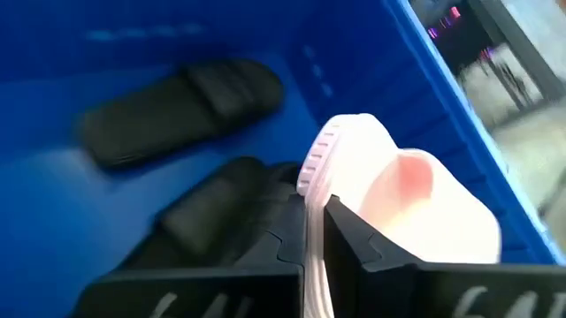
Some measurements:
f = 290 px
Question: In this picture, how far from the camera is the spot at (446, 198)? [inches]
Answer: 5.8 inches.

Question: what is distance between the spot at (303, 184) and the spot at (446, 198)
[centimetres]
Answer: 8.4 centimetres.

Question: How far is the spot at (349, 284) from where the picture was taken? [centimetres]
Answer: 6.4 centimetres.

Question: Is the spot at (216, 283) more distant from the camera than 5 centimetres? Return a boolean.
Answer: False

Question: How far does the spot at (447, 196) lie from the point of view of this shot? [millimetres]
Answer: 148 millimetres.

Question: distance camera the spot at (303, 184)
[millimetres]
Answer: 115 millimetres.

